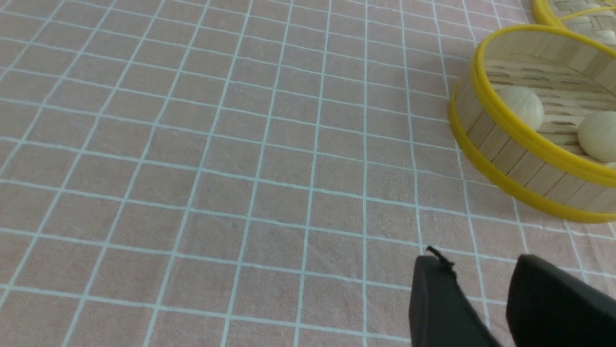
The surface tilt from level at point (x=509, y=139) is 89°.
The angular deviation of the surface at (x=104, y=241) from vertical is 90°.
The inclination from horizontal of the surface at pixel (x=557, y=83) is 0°.
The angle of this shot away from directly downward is 39°.
